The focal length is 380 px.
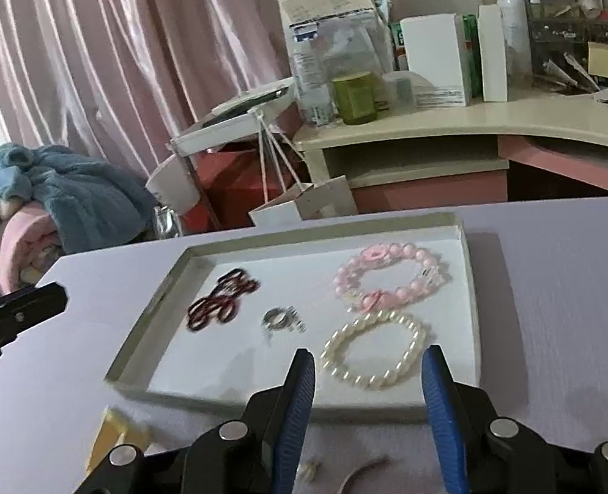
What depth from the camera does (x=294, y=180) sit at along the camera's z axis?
0.763 m

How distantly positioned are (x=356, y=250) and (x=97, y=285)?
1.296ft

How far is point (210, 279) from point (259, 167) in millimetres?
483

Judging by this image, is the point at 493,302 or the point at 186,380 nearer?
the point at 493,302

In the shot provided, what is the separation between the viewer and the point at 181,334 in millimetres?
345

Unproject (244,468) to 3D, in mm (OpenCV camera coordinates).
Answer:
(-14, 46, 70)

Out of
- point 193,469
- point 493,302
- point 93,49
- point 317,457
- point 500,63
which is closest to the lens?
point 193,469

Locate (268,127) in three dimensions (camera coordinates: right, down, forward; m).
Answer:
(-0.070, -0.217, 0.665)

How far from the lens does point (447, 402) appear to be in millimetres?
82

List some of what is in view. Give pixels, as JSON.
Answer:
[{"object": "pink bracelet", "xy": [391, 276]}, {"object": "dark red chain", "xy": [220, 301]}, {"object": "ring", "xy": [281, 319]}, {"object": "pearl bracelet", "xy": [374, 350]}]

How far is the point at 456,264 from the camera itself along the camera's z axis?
29.5 cm

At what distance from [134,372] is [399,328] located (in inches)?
9.48

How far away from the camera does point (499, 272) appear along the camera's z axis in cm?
27.5

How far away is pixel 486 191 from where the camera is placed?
0.674 meters

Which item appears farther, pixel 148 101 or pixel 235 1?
pixel 148 101

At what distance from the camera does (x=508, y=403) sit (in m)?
0.187

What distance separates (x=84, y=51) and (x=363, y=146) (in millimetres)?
1016

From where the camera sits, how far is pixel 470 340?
233mm
